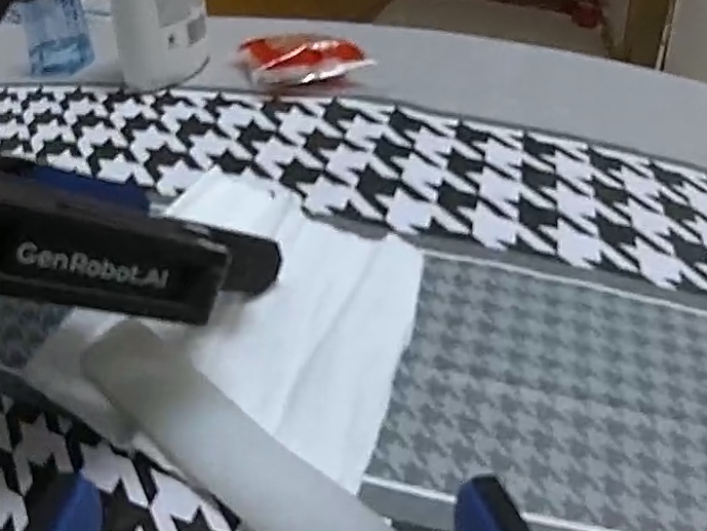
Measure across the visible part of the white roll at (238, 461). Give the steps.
True size ~ 2.3 cm
Edge pixels: (208, 495), (267, 430)
Apparent size = sqrt((267 - 208)**2 + (495 - 430)**2) = 88 px
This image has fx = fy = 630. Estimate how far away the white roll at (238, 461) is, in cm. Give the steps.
Distance = focal length * true size / apparent size = 630 * 2.3 / 88 = 16.5 cm
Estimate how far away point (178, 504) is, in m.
0.162
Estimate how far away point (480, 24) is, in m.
2.886
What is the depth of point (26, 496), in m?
0.165
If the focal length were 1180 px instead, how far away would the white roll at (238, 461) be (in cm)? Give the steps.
Distance = focal length * true size / apparent size = 1180 * 2.3 / 88 = 30.8 cm
